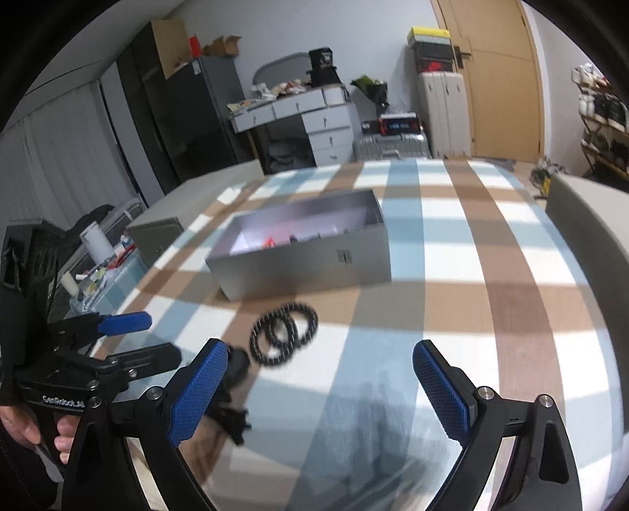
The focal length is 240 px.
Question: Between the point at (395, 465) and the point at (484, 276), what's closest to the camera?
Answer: The point at (395, 465) is closer.

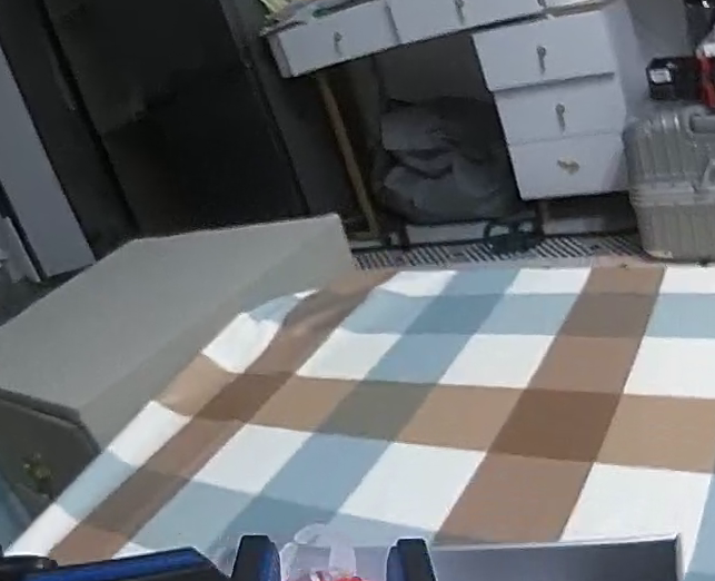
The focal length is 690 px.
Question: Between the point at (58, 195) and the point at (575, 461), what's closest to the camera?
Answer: The point at (575, 461) is closer.

